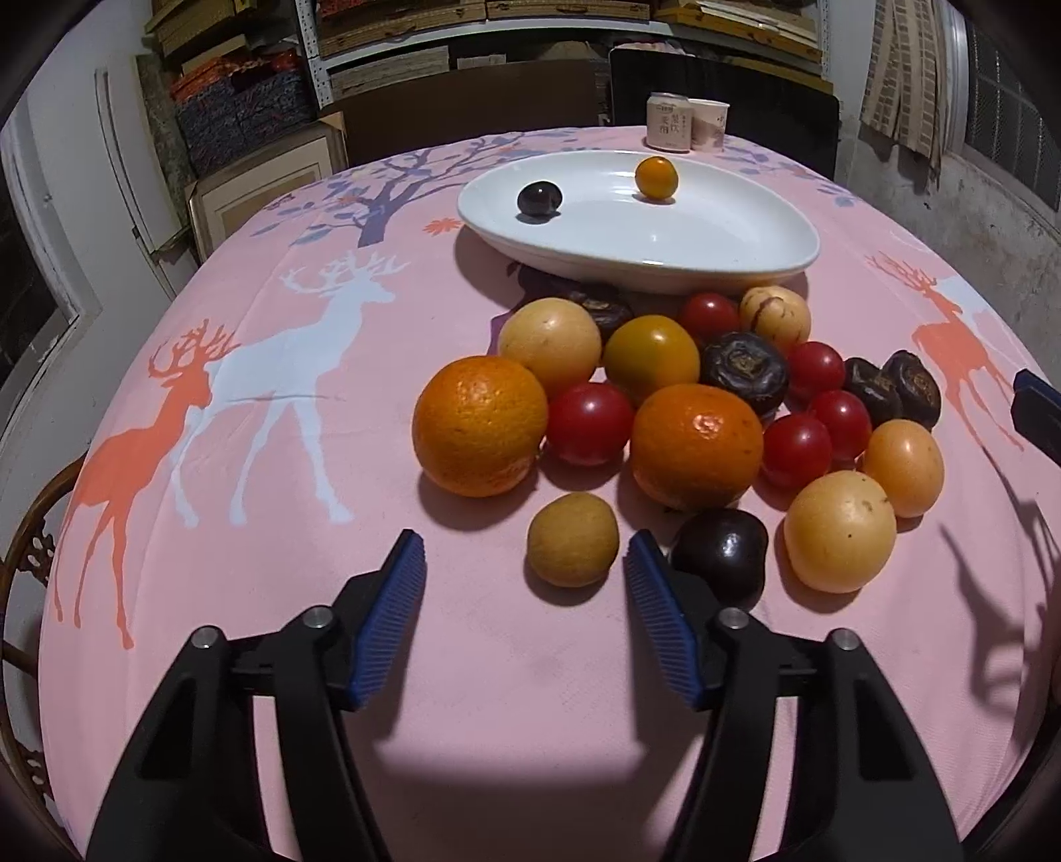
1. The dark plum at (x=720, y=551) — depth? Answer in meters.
The dark plum at (x=720, y=551) sits about 0.099 meters away.
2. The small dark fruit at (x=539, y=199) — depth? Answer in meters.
The small dark fruit at (x=539, y=199) sits about 0.252 meters away.
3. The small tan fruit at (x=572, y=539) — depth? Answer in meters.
The small tan fruit at (x=572, y=539) sits about 0.108 meters away.
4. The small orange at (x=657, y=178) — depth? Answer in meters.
The small orange at (x=657, y=178) sits about 0.270 meters away.
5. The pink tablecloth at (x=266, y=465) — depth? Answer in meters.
The pink tablecloth at (x=266, y=465) sits about 0.157 meters away.
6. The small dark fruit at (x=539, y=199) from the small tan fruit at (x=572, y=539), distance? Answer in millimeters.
242 millimeters or so.
